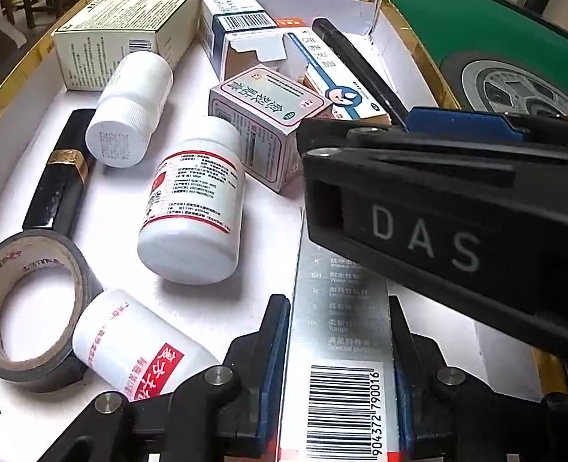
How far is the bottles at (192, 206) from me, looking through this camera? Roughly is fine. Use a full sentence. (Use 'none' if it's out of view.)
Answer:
Along the camera's viewing axis, the bottles at (192, 206) is 12cm out.
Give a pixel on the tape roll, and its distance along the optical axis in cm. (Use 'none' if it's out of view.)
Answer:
(30, 308), 12cm
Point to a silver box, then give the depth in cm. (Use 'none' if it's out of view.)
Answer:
(339, 368), 9cm
